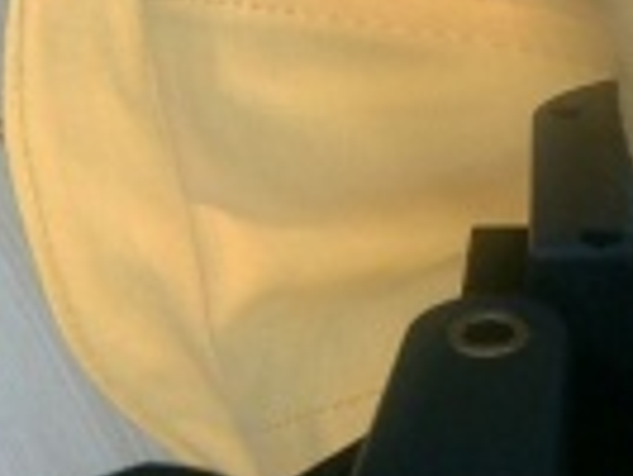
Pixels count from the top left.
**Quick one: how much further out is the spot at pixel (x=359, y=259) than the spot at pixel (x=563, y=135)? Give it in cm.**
5.2 centimeters

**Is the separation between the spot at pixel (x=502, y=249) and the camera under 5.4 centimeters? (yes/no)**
no

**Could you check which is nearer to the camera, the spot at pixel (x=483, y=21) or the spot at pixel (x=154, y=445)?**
the spot at pixel (x=483, y=21)

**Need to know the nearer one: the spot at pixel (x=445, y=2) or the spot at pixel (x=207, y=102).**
the spot at pixel (x=445, y=2)

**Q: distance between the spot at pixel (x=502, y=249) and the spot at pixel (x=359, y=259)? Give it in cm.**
5.7 centimeters

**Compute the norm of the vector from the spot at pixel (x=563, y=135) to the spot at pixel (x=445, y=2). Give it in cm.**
4.0 centimeters

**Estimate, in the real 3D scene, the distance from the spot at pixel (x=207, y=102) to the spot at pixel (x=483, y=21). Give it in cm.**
4.9 centimeters

